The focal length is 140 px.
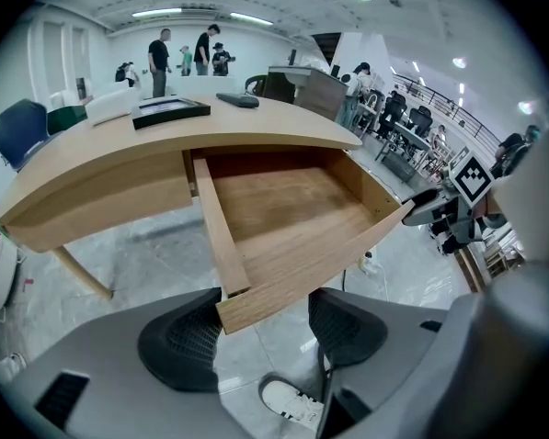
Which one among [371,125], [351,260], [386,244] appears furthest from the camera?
[371,125]

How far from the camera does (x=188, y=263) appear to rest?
0.432 m

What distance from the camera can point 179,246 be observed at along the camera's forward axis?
456 mm

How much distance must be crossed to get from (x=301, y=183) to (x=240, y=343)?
0.469 meters

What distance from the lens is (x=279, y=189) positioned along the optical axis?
18.5 cm

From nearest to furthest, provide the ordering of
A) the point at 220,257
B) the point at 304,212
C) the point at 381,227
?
the point at 220,257, the point at 381,227, the point at 304,212

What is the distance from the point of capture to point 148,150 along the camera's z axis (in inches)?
3.77

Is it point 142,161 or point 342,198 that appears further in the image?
point 342,198

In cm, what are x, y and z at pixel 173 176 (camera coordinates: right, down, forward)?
(-14.0, -6.0, 16.0)

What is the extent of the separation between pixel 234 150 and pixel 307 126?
0.152 metres

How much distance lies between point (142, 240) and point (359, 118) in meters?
3.432

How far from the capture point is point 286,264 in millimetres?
134

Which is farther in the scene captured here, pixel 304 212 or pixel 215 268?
pixel 215 268

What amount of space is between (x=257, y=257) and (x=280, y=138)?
5.98 inches

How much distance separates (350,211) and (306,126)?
182mm

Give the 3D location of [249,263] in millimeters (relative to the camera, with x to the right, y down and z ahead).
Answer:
(-23, 42, 127)

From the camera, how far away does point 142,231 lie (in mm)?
435

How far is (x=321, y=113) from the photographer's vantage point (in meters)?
1.067

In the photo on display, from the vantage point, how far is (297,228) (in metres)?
0.156

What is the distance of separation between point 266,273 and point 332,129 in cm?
37.3

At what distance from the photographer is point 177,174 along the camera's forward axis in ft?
0.535

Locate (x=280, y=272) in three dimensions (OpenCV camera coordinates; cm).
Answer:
(0.6, 5.1, 12.8)
